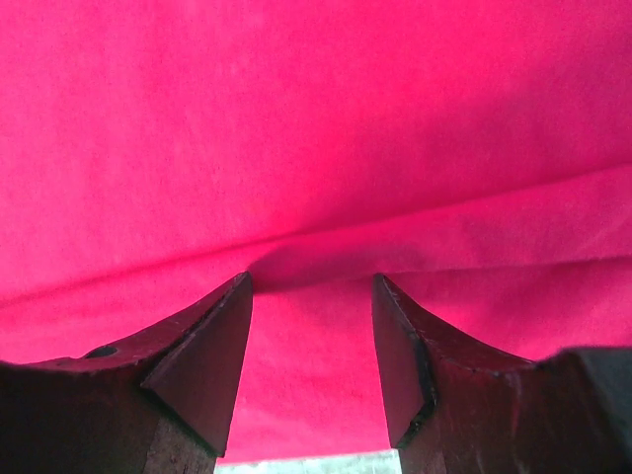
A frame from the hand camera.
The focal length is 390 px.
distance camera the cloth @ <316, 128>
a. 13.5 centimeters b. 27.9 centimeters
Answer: a. 13.5 centimeters
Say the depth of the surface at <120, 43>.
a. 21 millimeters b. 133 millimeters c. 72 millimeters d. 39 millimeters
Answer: b. 133 millimeters
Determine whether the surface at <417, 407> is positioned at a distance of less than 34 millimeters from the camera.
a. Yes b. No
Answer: b. No
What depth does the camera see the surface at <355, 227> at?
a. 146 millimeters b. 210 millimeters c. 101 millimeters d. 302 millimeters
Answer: a. 146 millimeters
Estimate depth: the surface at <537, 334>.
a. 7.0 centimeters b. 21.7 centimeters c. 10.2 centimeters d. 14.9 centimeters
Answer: d. 14.9 centimeters
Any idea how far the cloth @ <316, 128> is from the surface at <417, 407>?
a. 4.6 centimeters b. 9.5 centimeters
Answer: b. 9.5 centimeters
